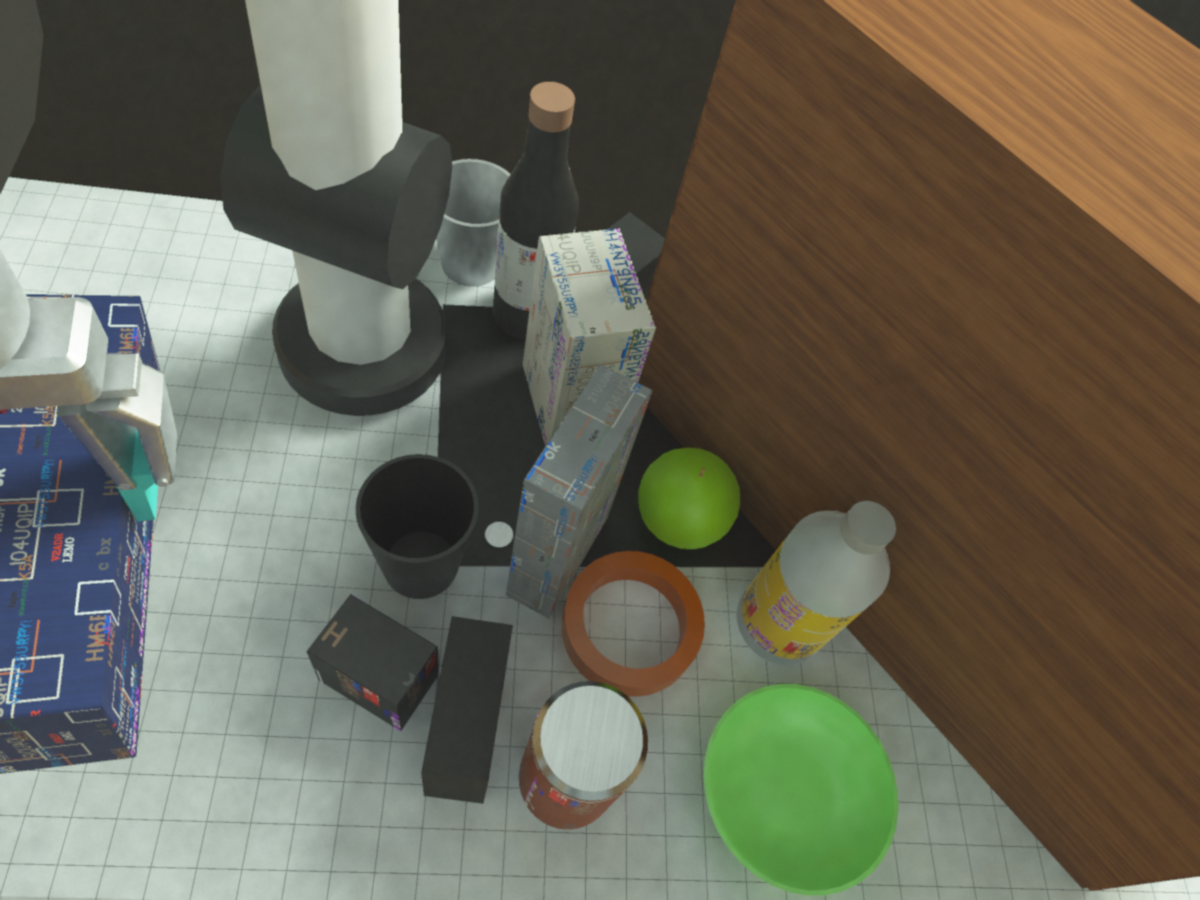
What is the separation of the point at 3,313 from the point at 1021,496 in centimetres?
47.6

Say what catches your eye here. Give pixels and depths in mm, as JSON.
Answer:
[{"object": "coin", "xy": [499, 535], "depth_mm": 690}, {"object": "bowl", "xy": [801, 789], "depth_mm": 626}]

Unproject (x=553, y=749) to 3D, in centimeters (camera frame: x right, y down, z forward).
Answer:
(-2.6, 16.6, 50.0)

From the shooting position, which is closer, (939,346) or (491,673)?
(939,346)

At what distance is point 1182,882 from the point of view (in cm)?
63.7

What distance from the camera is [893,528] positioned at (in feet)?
1.78

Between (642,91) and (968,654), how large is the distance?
74.1cm

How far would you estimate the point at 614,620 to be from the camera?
26.45 inches

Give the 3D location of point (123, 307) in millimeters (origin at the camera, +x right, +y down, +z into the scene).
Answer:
(-239, -72, 452)

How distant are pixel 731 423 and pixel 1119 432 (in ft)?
0.97

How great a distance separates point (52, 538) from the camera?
1.250 feet

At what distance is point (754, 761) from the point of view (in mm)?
631

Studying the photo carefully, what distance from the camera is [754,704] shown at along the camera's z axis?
2.081ft

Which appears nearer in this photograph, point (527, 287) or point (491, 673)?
point (491, 673)

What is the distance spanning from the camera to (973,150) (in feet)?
1.35

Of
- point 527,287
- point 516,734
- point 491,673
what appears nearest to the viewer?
point 491,673

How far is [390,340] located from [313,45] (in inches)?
10.40

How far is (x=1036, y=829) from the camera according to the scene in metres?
0.63
